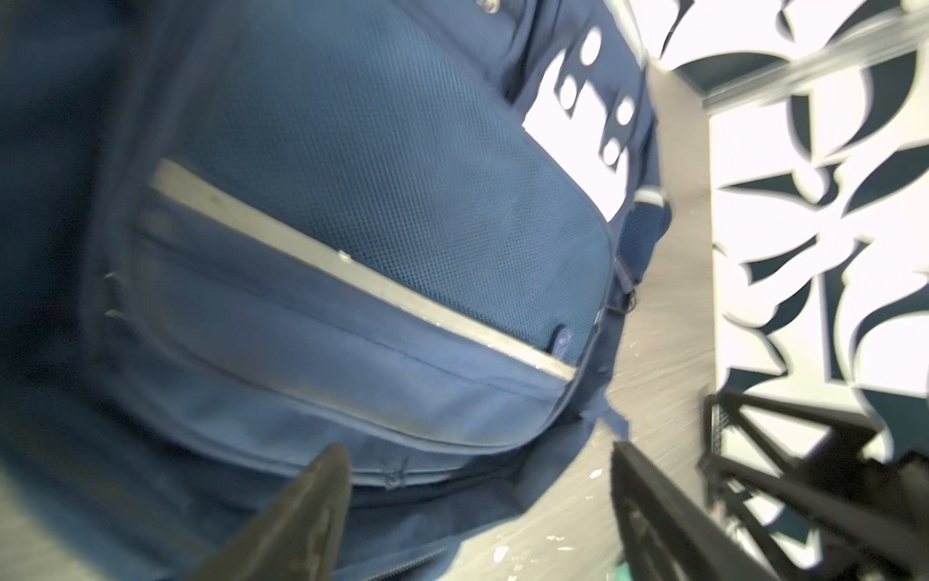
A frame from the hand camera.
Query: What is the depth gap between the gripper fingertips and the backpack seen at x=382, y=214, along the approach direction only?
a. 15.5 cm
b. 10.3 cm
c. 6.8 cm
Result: c
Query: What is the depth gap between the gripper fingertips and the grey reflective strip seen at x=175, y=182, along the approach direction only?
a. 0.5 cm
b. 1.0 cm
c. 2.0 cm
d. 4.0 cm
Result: d
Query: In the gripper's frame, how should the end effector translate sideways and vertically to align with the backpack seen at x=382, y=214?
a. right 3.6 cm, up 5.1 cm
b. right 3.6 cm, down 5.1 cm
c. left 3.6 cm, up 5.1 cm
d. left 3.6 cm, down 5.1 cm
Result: c
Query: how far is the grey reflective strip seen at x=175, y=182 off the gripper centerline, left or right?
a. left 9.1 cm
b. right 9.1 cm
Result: a
